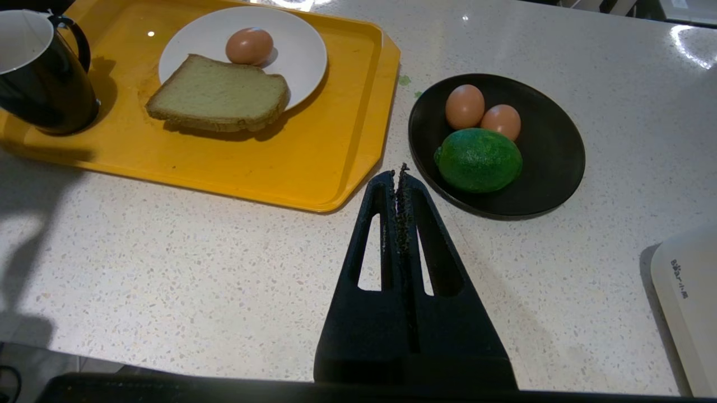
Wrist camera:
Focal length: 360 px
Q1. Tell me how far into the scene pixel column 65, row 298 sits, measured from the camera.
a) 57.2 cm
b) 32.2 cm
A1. b

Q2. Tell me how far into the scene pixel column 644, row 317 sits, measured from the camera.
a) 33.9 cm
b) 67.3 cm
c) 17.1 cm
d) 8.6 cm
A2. a

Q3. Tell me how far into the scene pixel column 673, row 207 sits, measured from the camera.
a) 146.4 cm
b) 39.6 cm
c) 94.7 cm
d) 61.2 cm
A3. b

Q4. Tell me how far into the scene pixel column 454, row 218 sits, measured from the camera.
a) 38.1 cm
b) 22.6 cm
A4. a

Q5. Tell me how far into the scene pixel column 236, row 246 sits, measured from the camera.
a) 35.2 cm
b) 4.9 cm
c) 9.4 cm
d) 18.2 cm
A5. a

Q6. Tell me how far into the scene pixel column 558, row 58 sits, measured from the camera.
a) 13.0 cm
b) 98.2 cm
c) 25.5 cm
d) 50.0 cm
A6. d

